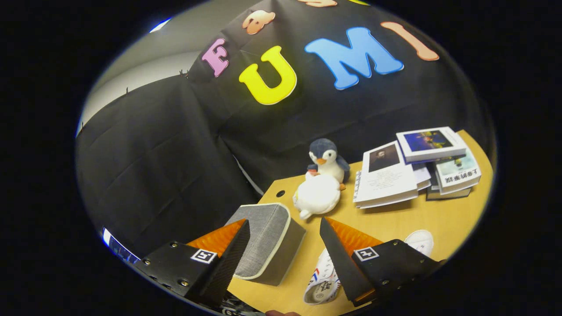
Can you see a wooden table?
yes
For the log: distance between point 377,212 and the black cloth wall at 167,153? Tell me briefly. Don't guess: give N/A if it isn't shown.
approx 123.8 cm
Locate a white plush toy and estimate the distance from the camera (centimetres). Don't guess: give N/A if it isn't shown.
317,195, 44.9 cm
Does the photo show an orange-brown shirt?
no
